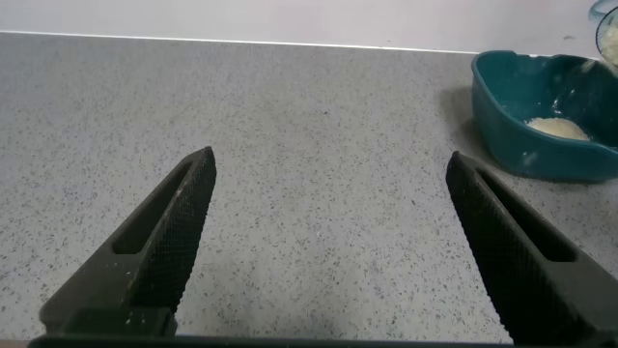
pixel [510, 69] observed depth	43.5 cm
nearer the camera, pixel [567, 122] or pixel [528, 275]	Pixel [528, 275]
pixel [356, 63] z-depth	53.8 cm
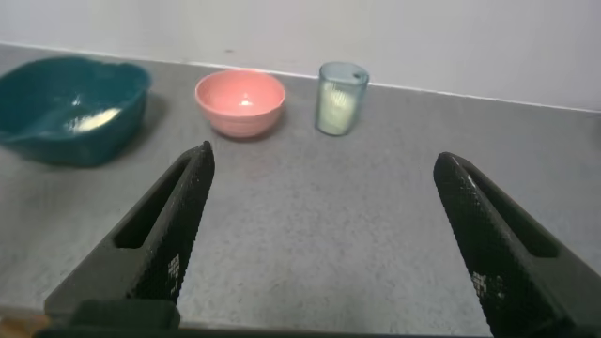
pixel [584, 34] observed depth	59.8 cm
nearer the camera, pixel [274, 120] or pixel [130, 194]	Pixel [130, 194]
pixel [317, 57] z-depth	66.7 cm
